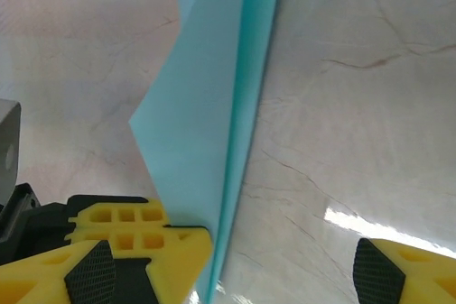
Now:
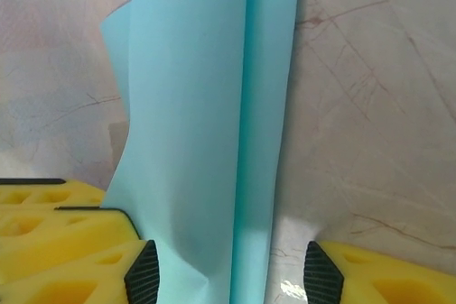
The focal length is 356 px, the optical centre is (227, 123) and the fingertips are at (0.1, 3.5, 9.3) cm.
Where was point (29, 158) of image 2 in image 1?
[103, 78]
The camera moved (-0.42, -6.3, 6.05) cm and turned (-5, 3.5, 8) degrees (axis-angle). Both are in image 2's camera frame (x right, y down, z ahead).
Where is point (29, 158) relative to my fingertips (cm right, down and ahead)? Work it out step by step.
Match in image 1: (103, 78)
Lens distortion: small
With the camera's turn undone = (103, 78) rotated by (5, -3.5, -8) degrees = (69, 65)
Parallax in y = 65 - 158 = -93 px
Pixels from centre = 65 - 123 = -58 px
Depth = (focal length * move down - pixels from centre * move ahead) / parallax = (356 * (-6.3) - (-58) * 6.05) / (-93) = (-2242.8 - (-350.9)) / (-93) = -1891.9 / (-93) = 20.3 cm
Right of the camera = (x - centre x) * depth / focal length = (29 - 227) * 20.3 / 356 = -11.3 cm
Down from the camera = (y - centre y) * depth / focal length = (158 - 123) * 20.3 / 356 = 2.0 cm
Offset = (right, down, depth) - fingertips = (-11.3, 2.0, 20.3) - (0.1, 3.5, 9.3) = (-11.4, -1.5, 11.0) cm
If I closed now, would that point be between the fingertips? no
